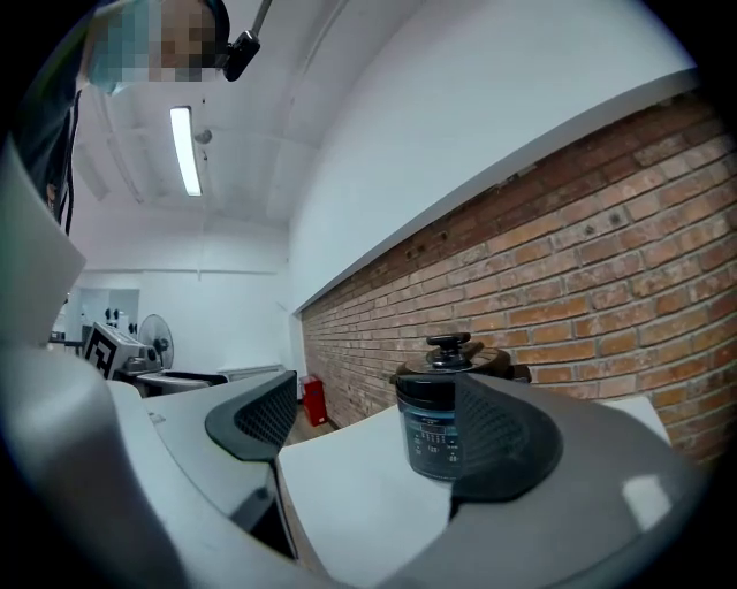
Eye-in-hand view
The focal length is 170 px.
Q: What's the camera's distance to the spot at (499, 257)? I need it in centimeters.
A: Around 45.8 cm
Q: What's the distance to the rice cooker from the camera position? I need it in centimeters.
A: Around 21.3 cm
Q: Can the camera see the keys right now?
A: No
